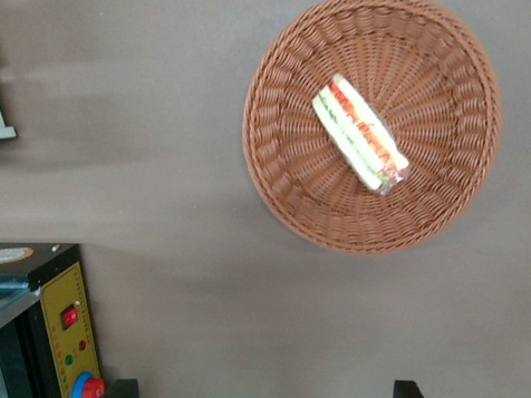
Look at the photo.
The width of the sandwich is 5.1 cm.
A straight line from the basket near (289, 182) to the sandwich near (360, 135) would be 12.7 cm long.
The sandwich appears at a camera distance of 45.9 cm.
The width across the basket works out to 29.0 cm.
